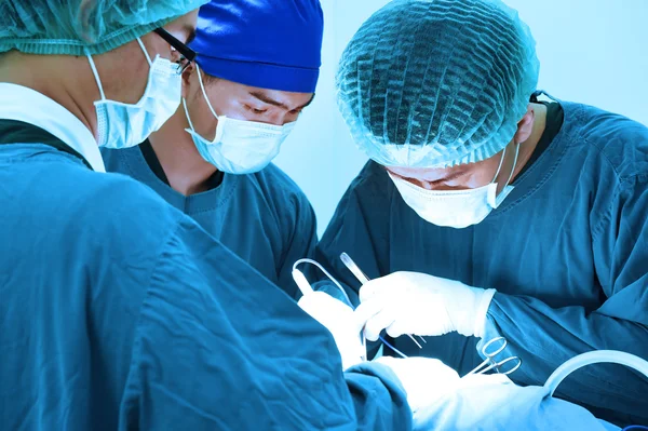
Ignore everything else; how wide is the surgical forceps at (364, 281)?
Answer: 0.01 m
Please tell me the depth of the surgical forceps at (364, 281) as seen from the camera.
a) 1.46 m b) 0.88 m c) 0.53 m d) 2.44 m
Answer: a) 1.46 m
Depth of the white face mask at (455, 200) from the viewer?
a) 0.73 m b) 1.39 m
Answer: b) 1.39 m
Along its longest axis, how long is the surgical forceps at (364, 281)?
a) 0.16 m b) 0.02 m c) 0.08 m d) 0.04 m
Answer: a) 0.16 m
